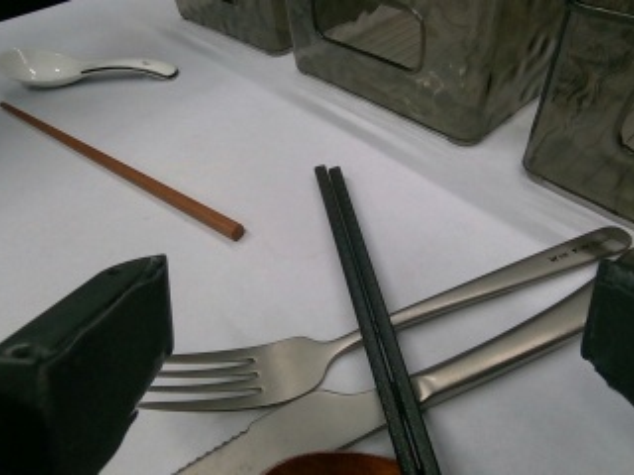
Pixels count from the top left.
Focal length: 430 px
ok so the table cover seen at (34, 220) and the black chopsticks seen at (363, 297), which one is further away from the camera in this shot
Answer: The table cover
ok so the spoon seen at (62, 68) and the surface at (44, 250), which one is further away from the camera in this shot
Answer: The spoon seen at (62, 68)
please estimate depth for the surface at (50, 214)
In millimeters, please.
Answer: 234 millimeters
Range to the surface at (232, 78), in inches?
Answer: 12.3 inches
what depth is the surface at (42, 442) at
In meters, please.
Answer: 0.055 meters
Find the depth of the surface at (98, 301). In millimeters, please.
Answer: 68 millimeters
